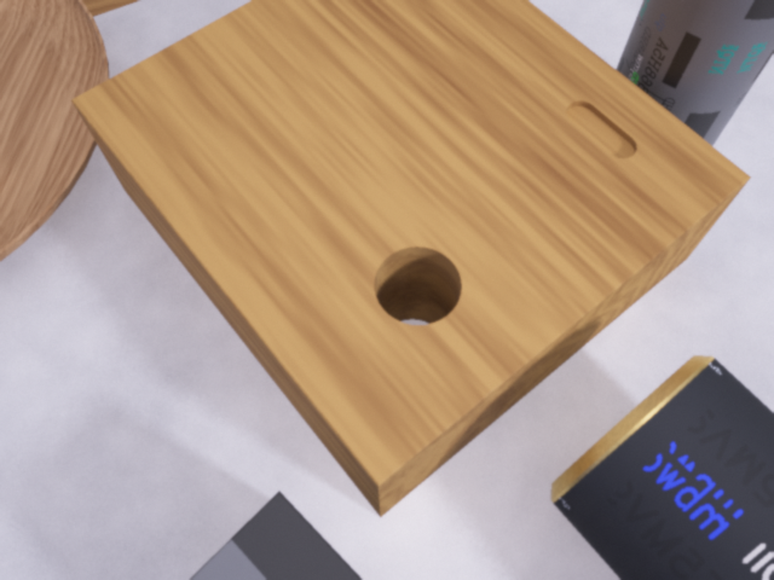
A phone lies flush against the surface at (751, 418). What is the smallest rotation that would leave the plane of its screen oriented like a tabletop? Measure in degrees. 27
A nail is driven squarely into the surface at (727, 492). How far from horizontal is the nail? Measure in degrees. 77
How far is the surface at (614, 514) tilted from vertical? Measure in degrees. 31
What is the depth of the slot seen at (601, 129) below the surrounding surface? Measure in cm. 0.3
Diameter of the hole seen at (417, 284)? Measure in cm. 3.0
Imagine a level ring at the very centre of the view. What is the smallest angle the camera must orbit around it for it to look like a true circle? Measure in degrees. 26
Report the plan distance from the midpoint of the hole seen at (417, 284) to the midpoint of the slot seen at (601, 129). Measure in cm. 9.7
